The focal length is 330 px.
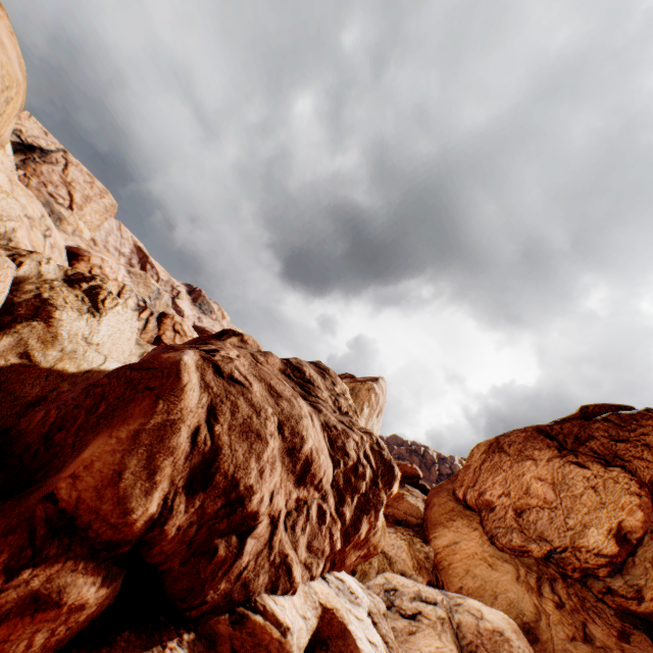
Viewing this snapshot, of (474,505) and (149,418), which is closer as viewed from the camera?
(149,418)

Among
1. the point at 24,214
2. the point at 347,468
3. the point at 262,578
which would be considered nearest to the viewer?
the point at 262,578

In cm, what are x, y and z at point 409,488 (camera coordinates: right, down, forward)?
(1059, 2060, 4159)

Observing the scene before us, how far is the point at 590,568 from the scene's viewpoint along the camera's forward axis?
21578mm

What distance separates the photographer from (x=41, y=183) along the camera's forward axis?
2899 inches

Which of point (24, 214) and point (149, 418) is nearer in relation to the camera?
point (149, 418)

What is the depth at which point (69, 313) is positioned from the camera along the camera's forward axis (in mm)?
17797

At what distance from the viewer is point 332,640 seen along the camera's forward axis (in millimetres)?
10672

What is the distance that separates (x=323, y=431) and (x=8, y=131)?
1619 cm

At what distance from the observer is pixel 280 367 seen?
19.5 m

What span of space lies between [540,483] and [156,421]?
27.8 metres

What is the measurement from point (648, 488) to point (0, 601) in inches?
1224

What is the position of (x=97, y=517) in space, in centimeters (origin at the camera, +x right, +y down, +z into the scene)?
(-573, 479, 817)

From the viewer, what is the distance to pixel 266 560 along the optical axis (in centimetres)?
1099

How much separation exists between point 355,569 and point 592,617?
18.0 meters

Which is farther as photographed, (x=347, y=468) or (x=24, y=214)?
(x=24, y=214)

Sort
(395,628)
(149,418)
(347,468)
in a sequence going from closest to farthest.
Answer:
(149,418) < (347,468) < (395,628)

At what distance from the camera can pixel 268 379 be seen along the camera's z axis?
15648 mm

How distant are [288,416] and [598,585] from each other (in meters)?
25.5

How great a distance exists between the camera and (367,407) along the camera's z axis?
117 feet

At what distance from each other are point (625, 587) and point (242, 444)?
26.5 meters

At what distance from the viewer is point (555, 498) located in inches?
948

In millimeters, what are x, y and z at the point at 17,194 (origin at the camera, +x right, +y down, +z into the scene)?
(-26572, -11376, 28109)
